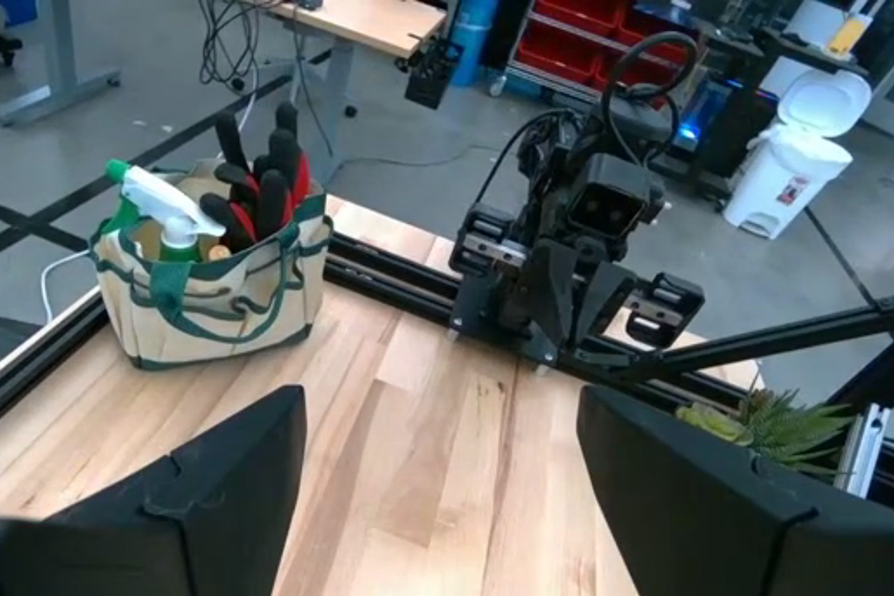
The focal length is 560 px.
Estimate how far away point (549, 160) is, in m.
0.506
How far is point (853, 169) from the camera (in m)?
5.152
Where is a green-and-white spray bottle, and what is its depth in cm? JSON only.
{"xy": [158, 200], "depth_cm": 42.1}
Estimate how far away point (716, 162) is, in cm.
364.1
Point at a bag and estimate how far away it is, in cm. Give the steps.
Pixel: (216, 310)
Endpoints: (104, 300), (324, 259)
Apparent size = sqrt((324 - 104)**2 + (300 - 259)**2) = 224 px
True size ~ 18.6 cm
Depth = focal length * true size / apparent size = 560 * 18.6 / 224 = 46.5 cm
